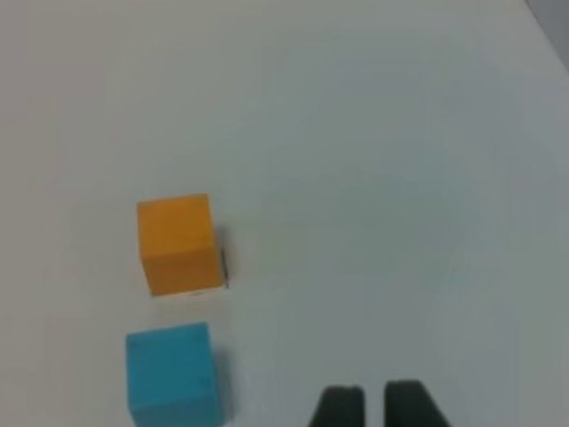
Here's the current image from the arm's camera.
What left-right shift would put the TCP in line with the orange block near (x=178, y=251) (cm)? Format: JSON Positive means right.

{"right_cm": -8.5}

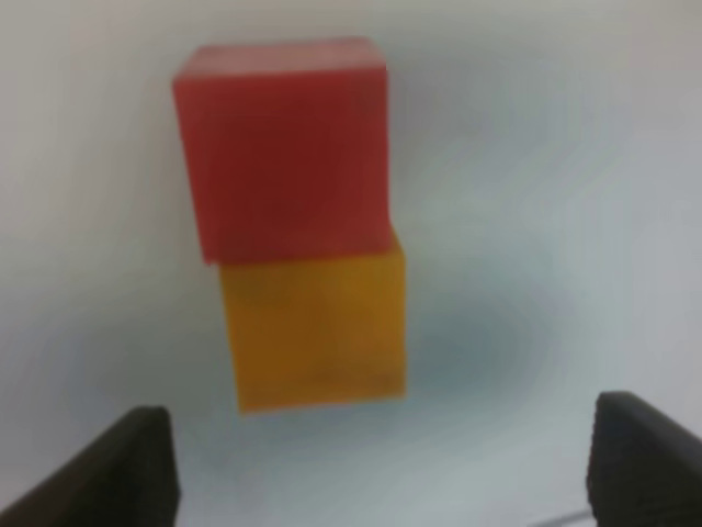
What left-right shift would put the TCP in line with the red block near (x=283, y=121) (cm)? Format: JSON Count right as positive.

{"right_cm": -1.5}

